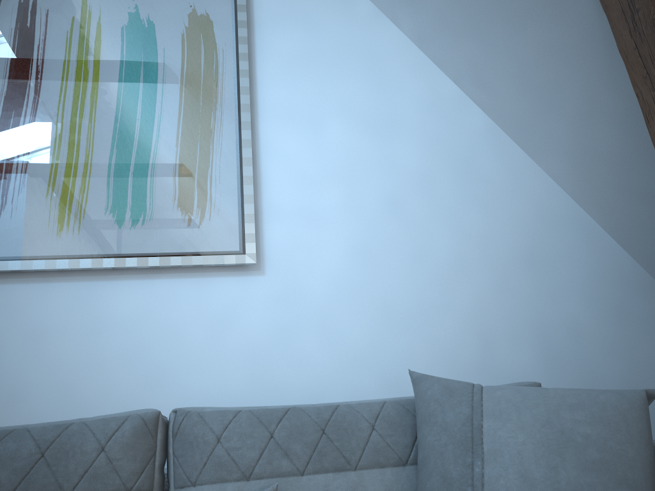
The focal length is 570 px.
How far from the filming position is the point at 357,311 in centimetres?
203

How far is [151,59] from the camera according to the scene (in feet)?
6.93

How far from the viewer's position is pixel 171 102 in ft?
6.83

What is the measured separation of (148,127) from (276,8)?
29.1 inches

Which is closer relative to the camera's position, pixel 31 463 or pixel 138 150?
pixel 31 463

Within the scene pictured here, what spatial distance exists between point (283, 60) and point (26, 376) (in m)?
1.46

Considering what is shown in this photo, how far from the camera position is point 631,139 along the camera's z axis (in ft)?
6.23

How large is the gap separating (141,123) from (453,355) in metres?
1.40

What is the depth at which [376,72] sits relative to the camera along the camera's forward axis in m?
2.30

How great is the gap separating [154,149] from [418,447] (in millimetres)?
1375

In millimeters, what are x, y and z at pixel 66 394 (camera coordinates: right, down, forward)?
(-827, 473, 1796)

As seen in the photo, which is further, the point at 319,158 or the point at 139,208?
the point at 319,158

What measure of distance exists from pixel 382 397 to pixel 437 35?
55.2 inches

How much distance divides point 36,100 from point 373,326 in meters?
1.43

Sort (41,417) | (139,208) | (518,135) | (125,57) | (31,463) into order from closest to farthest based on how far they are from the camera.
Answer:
(31,463) < (41,417) < (139,208) < (125,57) < (518,135)

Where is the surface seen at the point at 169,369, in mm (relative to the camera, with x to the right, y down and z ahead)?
(-521, 410, 1868)

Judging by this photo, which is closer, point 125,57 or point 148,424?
point 148,424

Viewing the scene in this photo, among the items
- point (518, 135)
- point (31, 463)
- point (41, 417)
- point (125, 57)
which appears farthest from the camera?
point (518, 135)

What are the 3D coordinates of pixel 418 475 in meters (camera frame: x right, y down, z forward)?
(0.19, 0.48, 1.18)

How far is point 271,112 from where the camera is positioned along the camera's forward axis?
2.18 m

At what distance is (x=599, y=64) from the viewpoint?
180 cm

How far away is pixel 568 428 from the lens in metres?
1.09

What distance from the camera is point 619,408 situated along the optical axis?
3.67 ft
